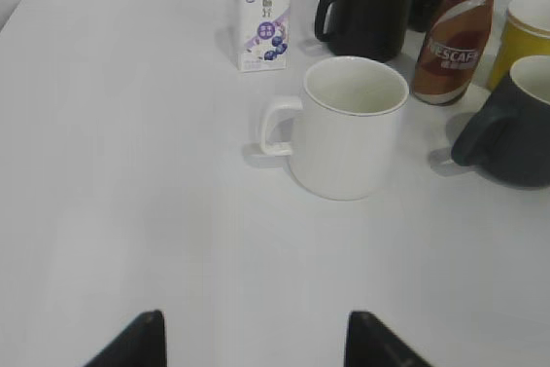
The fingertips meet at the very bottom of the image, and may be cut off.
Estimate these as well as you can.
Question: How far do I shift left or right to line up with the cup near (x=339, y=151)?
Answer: 70 millimetres to the right

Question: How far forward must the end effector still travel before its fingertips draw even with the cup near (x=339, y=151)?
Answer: about 266 millimetres

